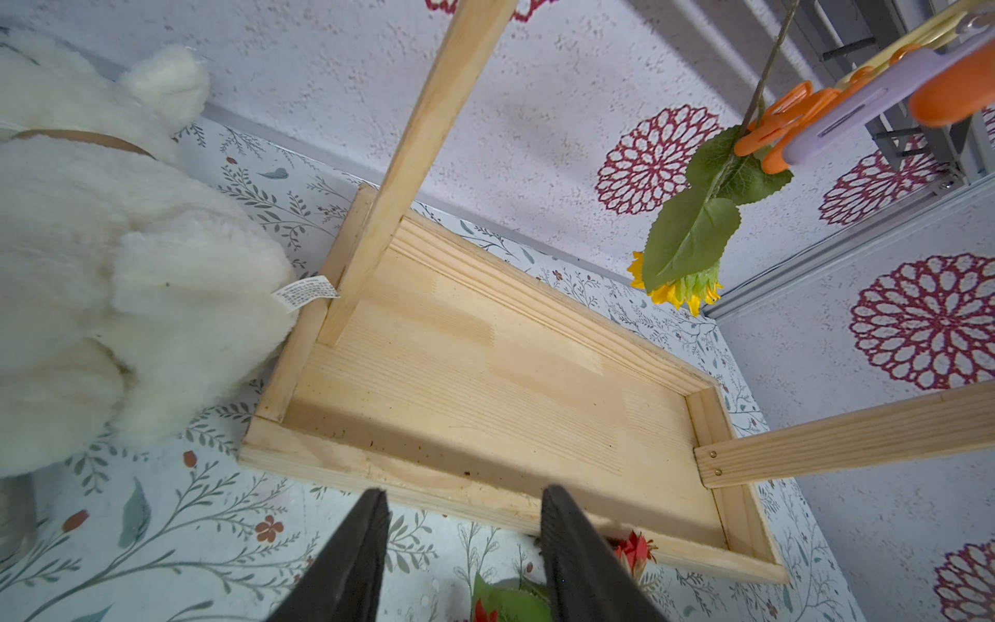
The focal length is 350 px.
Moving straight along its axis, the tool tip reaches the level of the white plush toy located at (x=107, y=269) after 69mm.
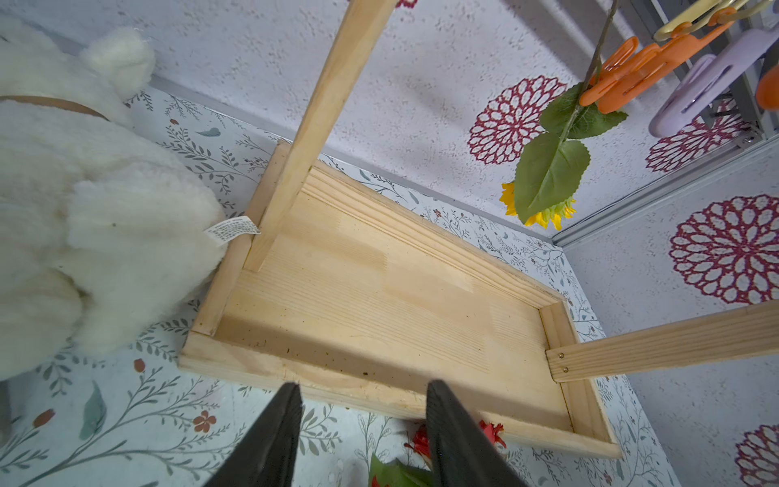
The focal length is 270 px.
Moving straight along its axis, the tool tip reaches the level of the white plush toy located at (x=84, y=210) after 63mm.
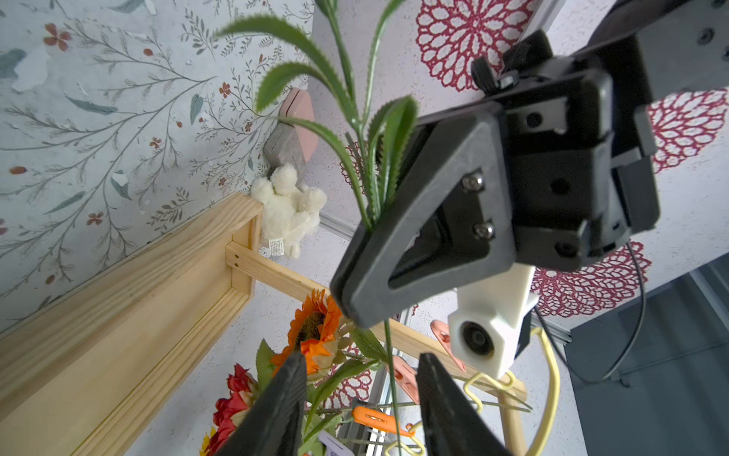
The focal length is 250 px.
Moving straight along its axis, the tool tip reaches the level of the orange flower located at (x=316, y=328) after 117mm.
